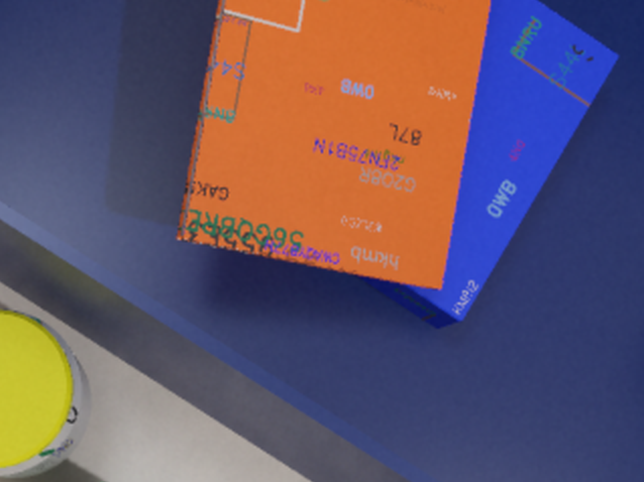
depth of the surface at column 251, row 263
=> 583 millimetres
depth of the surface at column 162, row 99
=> 597 millimetres
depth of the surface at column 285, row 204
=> 509 millimetres
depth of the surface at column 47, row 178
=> 578 millimetres
